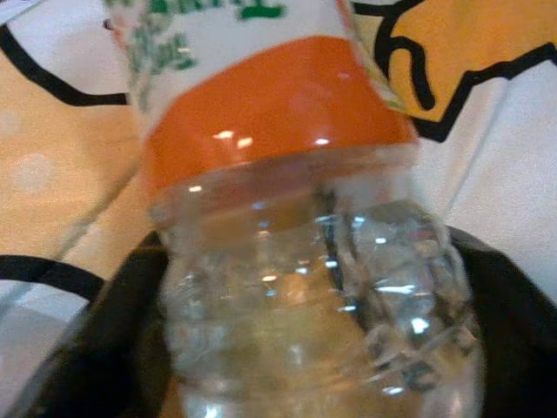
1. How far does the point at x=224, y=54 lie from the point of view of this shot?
66mm
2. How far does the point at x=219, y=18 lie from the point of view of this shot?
67mm
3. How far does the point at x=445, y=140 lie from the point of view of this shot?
109mm
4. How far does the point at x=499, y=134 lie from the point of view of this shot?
107mm
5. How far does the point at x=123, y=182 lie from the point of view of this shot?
97mm
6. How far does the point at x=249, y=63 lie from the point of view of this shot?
65mm
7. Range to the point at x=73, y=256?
91mm
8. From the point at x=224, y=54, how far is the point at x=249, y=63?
5mm
